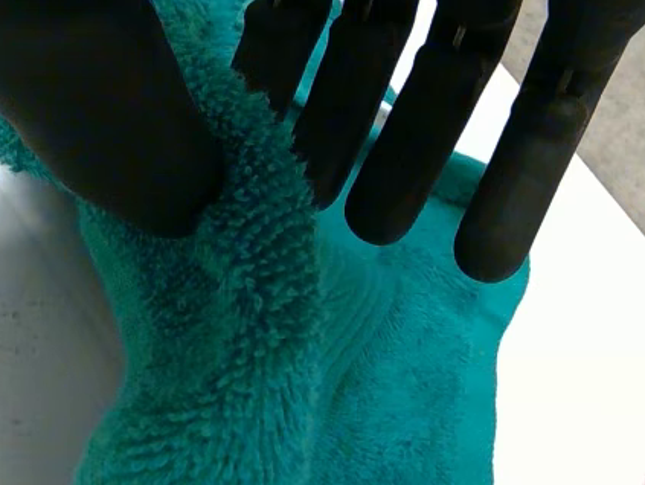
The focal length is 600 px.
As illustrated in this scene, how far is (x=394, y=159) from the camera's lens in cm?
13.4

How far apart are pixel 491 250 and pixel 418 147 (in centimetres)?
2.9

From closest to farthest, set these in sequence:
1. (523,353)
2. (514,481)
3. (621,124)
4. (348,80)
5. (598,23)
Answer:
(598,23) → (348,80) → (514,481) → (523,353) → (621,124)

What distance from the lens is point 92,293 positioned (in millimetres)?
142

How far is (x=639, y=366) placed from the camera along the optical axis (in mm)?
350

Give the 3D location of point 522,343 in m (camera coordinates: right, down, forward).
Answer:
(0.090, 0.046, 0.272)

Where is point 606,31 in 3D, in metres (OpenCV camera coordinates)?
(0.050, -0.038, 0.109)

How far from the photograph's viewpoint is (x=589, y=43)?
11.2cm

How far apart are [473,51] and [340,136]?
3.4 cm

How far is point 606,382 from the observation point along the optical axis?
12.11 inches

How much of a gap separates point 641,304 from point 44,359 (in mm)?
415

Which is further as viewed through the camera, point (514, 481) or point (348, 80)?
point (514, 481)

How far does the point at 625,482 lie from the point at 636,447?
33mm

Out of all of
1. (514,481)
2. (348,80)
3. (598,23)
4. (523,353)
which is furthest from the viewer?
(523,353)

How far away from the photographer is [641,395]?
0.326 meters

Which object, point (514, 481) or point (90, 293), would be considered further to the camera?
point (514, 481)

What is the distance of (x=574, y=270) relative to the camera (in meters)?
0.378

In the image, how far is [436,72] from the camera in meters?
0.132

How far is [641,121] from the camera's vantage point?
1.823 feet

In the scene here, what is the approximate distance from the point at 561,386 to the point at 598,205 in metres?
0.298

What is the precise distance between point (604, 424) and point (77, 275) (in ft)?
0.805

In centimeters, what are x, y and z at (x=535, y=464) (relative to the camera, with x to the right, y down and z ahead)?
(7.9, 8.3, 22.3)

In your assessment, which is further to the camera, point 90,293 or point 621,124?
point 621,124
